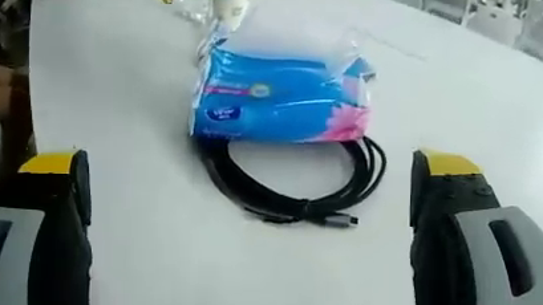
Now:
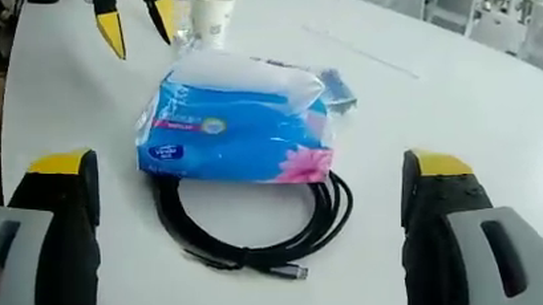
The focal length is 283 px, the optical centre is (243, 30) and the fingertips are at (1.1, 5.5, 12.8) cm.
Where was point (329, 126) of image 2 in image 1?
[362, 89]
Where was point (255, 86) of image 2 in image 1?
[295, 54]
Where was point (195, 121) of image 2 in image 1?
[243, 86]
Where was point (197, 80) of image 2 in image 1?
[242, 48]
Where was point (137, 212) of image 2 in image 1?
[189, 175]
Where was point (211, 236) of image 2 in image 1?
[271, 190]
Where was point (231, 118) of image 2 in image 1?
[275, 83]
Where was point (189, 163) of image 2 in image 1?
[244, 124]
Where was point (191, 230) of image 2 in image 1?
[248, 187]
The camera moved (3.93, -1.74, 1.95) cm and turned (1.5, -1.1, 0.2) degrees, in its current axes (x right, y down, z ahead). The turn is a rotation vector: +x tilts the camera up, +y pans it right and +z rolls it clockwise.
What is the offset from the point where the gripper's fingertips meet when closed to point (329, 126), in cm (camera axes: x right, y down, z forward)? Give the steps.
Match in image 1: (362, 89)
Lens distortion: too large to triangulate
Estimated depth ≈ 19.5 cm
Right of the camera ≈ 6.4 cm
Down from the camera ≈ 7.1 cm
From the fingertips = (right, down, depth) − fingertips = (6.4, 7.1, 19.5) − (1.1, 5.5, 12.8) = (5.3, 1.6, 6.7) cm
Between the fingers? no
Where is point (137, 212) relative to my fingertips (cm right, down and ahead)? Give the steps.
Match in image 1: (189, 175)
Lens distortion: too large to triangulate
Estimated depth ≈ 15.5 cm
Right of the camera ≈ -7.3 cm
Down from the camera ≈ 12.6 cm
From the fingertips = (right, down, depth) − fingertips = (-7.3, 12.6, 15.5) − (1.1, 5.5, 12.8) = (-8.4, 7.1, 2.7) cm
Between the fingers? no
